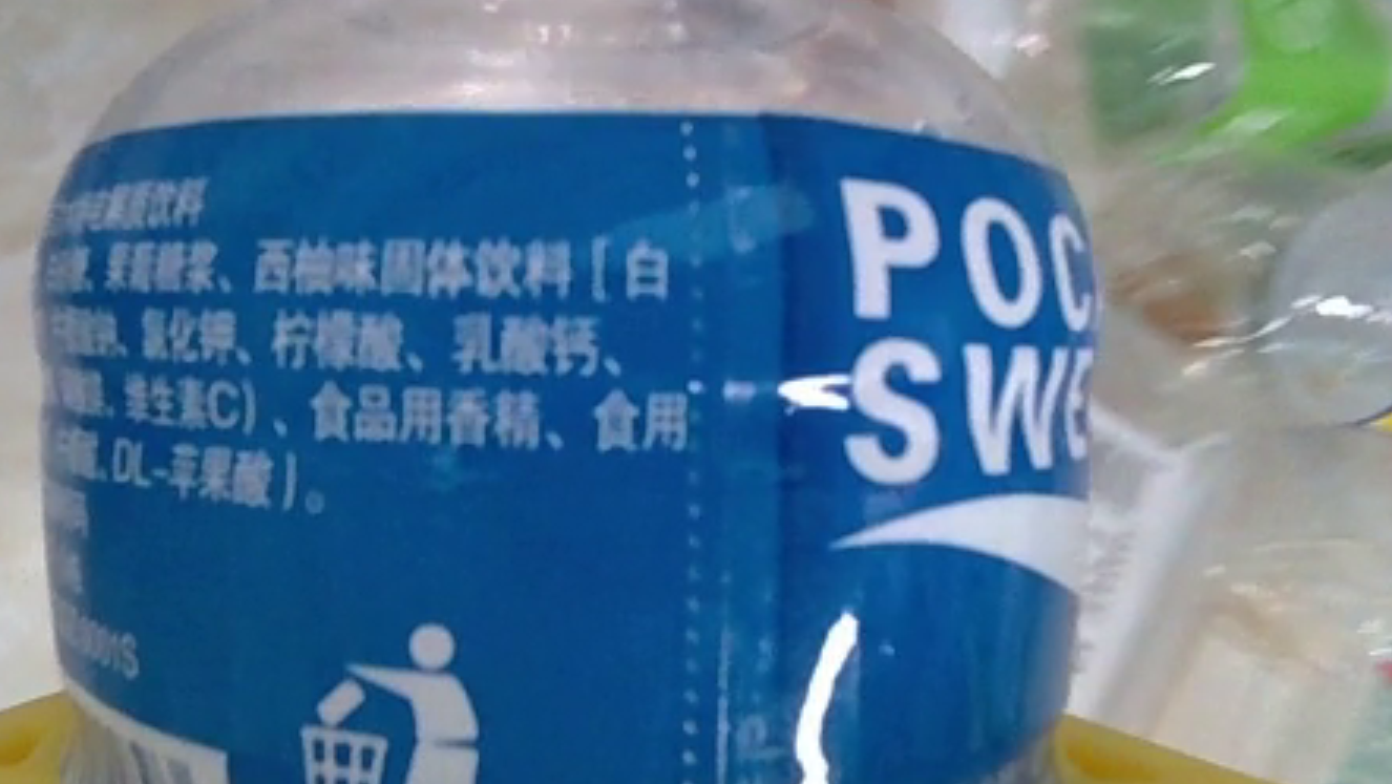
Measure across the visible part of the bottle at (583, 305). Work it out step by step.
True size ≈ 5.4 cm
Edge pixels: (42, 305), (1094, 305)
Size in pixels = 1094 - 42 = 1052 px
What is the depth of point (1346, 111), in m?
0.291
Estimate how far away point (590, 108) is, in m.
0.053
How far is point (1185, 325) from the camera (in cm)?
30.4
